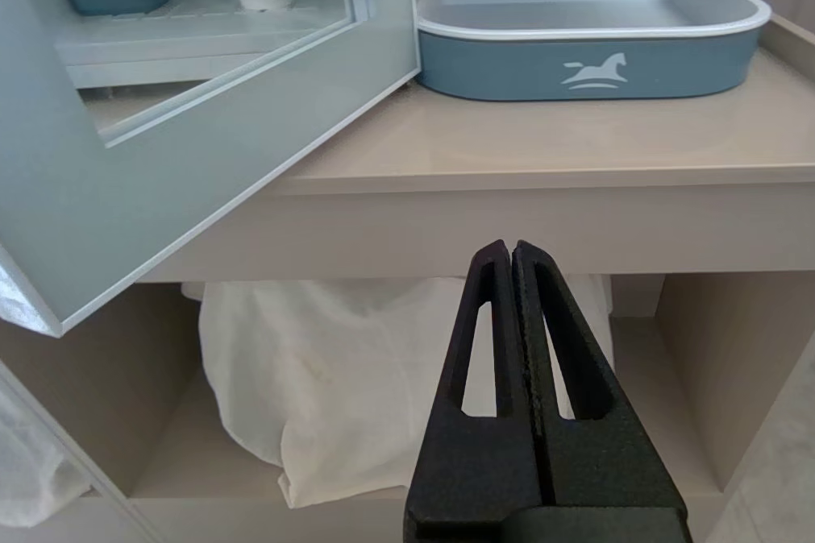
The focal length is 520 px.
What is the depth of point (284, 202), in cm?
38.8
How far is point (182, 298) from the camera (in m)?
0.859
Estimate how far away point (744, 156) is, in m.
0.376
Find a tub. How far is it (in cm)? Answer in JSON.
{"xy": [587, 51], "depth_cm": 43.6}
